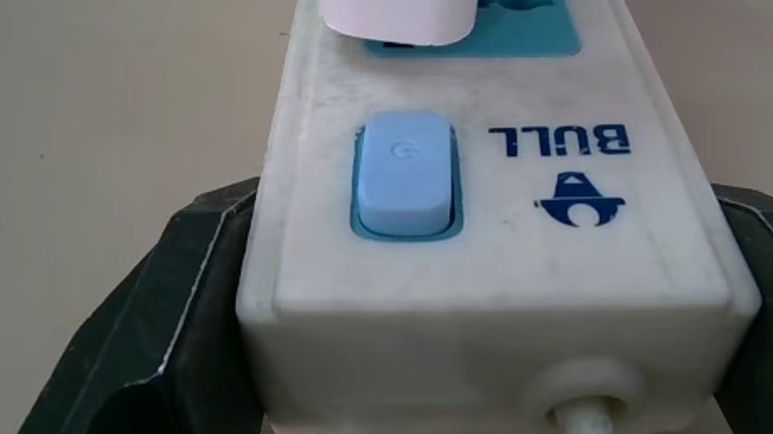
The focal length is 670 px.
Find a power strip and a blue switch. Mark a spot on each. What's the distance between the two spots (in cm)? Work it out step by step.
Power strip: at (585, 275), depth ~ 6.8 cm
Blue switch: at (405, 157), depth ~ 7.6 cm
Offset in the image plane ~ 2.2 cm
Depth offset = 7.6 - 6.8 = 0.8 cm
Total distance = sqrt(offset in the image plane**2 + depth offset**2) = sqrt(2.2**2 + 0.8**2) = 2.3 cm
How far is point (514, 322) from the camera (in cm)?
6.7
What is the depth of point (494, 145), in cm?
8.2
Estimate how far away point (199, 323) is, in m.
0.061
